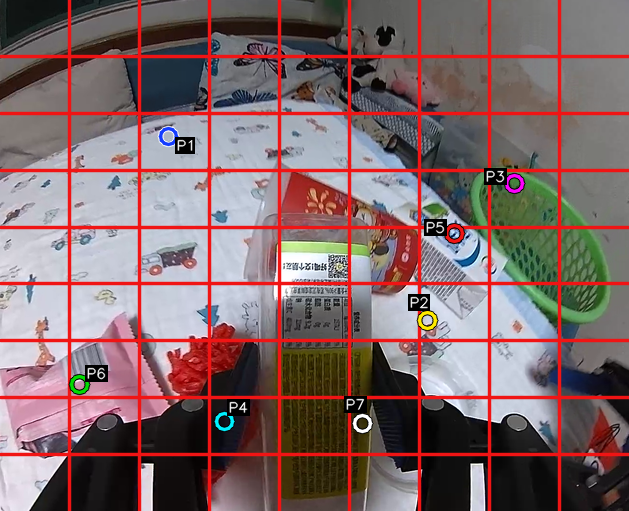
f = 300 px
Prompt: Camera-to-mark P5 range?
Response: Roughly 24.1 cm.

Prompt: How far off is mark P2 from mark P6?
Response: Roughly 25.4 cm.

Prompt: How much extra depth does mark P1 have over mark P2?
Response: Roughly 14.4 cm.

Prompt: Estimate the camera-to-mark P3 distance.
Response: Roughly 39.9 cm.

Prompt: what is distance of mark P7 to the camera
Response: Roughly 9.2 cm.

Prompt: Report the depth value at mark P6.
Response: Roughly 11.7 cm.

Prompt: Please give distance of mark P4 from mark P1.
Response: Roughly 41.9 cm.

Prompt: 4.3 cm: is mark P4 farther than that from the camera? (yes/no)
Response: Yes.

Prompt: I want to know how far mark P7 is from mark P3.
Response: Roughly 47.6 cm.

